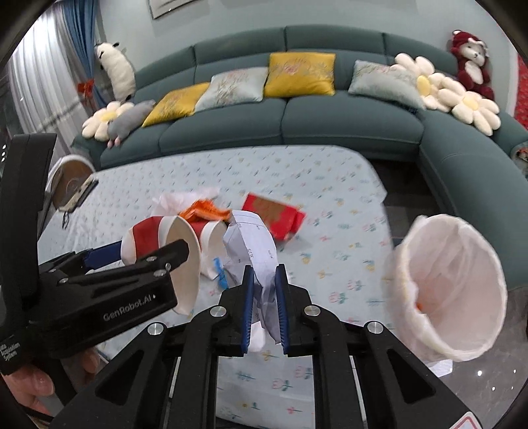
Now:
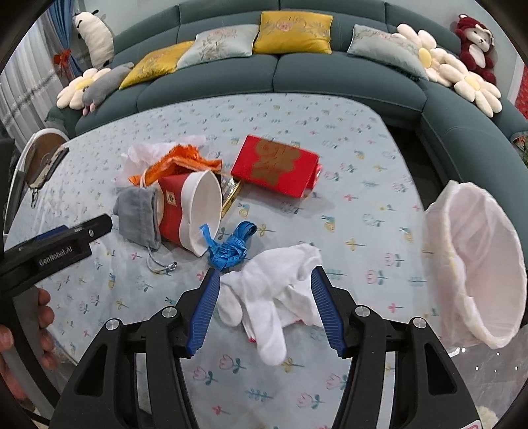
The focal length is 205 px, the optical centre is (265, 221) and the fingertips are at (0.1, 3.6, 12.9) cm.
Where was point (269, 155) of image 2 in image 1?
[263, 209]
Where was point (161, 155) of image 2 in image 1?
[186, 206]
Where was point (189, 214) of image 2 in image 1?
[206, 250]
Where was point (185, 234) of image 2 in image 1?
[203, 264]
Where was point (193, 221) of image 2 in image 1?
[209, 255]
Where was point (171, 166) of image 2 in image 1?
[193, 216]
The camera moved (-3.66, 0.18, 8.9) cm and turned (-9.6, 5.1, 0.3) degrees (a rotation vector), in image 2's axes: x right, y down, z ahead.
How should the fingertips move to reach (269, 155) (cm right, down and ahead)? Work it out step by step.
Same point in image 1: (263, 209)
Lens distortion: small
Corrected for the turn = (263, 209) rotated by (9.6, -5.1, -0.3) degrees = (244, 174)
Parallax in x = 244 - 269 = -25 px
Pixels from centre = 244 - 265 = -21 px
Depth = (focal length × move right - pixels from centre × move ahead) / parallax = (205 × (-3.66) - (-21) × 8.9) / (-25) = (-750.3 - (-186.9)) / (-25) = -563.4 / (-25) = 22.5 cm
Right of the camera ≈ 0.5 cm
Down from the camera ≈ -7.5 cm
Offset = (right, down, depth) - fingertips = (0.5, -7.5, 22.5) - (0.1, 3.6, 12.9) = (0.4, -11.1, 9.6) cm
Between the fingers? no
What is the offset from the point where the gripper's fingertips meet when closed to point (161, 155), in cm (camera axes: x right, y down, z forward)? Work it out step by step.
Same point in image 1: (186, 206)
Lens distortion: too large to triangulate
Estimated depth ≈ 26.4 cm
Right of the camera ≈ -15.3 cm
Down from the camera ≈ -9.8 cm
Offset = (right, down, depth) - fingertips = (-15.3, -9.8, 26.4) - (0.1, 3.6, 12.9) = (-15.4, -13.4, 13.5) cm
Between the fingers? no
